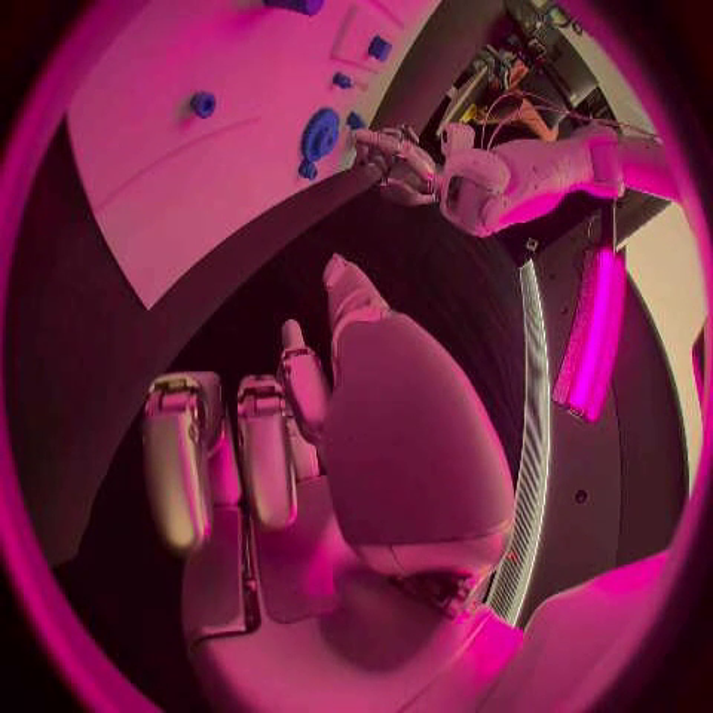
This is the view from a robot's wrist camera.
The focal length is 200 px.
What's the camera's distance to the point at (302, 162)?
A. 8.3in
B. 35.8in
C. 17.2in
A
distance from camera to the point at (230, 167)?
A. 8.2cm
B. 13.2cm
B
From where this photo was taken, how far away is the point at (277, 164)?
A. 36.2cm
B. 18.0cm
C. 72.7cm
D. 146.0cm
B
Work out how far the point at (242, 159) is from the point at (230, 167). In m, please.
0.013m
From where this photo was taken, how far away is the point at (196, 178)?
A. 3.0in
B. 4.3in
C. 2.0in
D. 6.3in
B
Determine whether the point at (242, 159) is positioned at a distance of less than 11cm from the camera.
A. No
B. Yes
A
